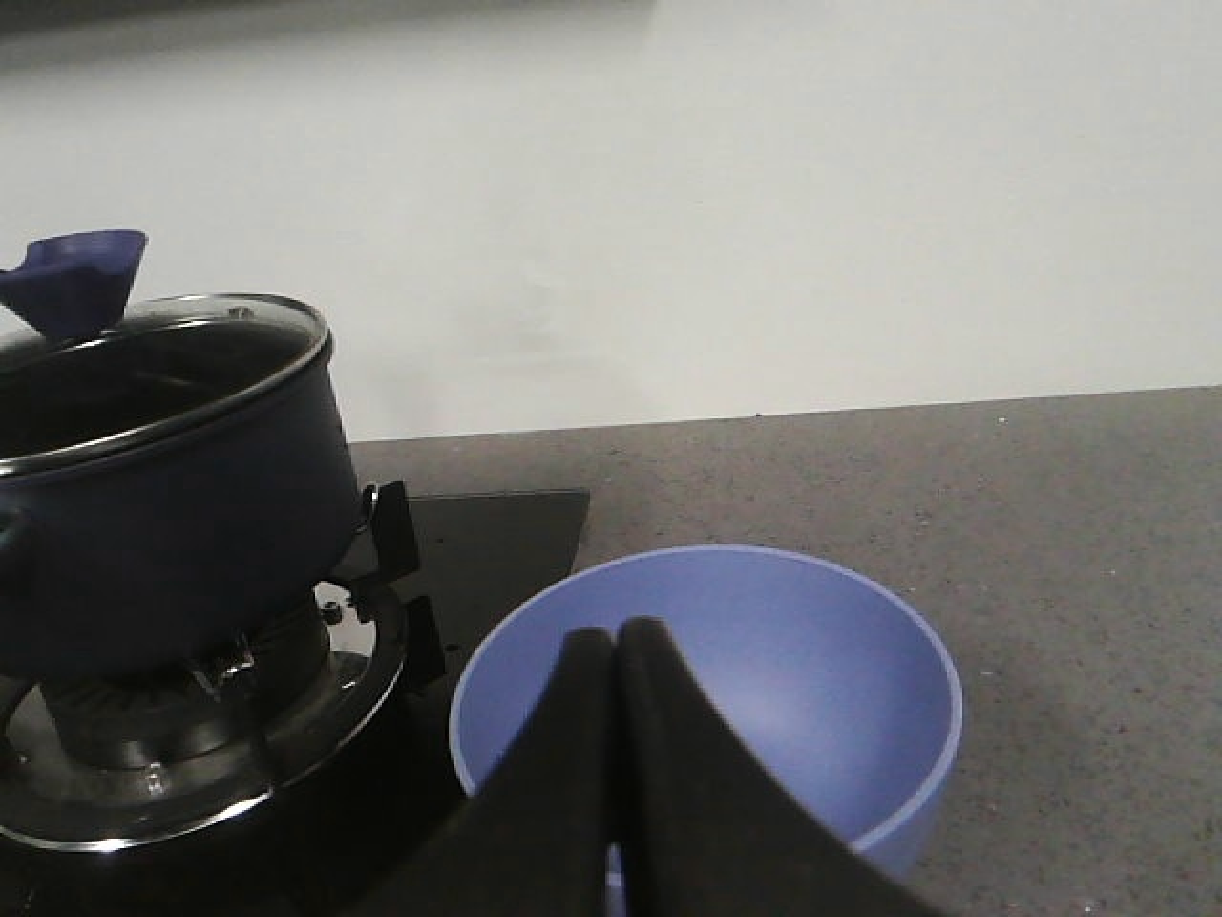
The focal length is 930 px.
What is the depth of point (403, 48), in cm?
55.9
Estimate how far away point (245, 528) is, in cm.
32.2
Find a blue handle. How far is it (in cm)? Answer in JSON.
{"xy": [75, 274], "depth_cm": 34.9}
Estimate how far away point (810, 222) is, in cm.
58.8
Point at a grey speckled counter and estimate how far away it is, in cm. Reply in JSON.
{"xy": [993, 497], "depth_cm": 50.4}
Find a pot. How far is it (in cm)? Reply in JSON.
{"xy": [163, 505], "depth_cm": 29.7}
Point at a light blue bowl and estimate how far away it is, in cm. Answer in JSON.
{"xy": [764, 669], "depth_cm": 34.8}
